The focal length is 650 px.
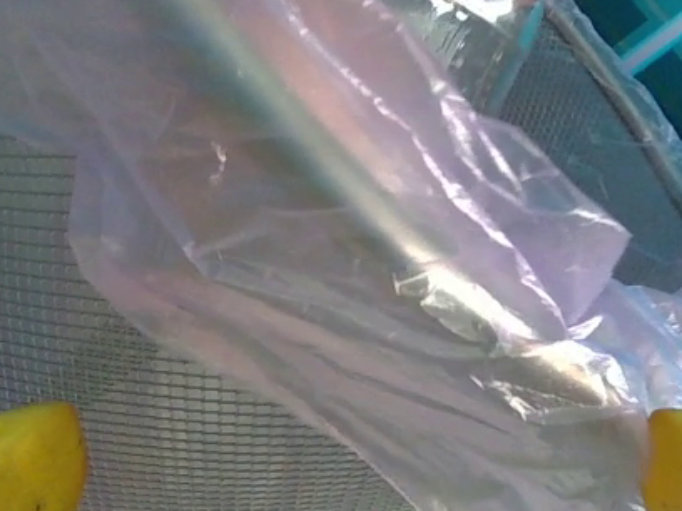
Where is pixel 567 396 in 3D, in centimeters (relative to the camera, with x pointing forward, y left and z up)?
(9.1, -3.1, -1.9)

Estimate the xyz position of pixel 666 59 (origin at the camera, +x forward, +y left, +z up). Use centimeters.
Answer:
(49.8, -25.8, 15.5)

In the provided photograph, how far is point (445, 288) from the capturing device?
0.09m

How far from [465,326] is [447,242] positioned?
0.01 m

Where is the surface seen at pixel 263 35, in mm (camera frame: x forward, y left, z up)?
(81, 10, 28)

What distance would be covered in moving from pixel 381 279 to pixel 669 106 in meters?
0.51

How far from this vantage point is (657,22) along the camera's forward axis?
1.606 ft

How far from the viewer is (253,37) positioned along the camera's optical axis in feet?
0.26

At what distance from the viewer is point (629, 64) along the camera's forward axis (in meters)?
0.51

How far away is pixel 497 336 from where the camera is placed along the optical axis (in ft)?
0.29

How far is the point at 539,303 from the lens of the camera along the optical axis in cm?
9.0

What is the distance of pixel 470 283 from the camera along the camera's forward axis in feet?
0.29

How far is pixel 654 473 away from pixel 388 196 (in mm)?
54

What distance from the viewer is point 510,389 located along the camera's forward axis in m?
0.09

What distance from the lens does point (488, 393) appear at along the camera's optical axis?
3.64 inches
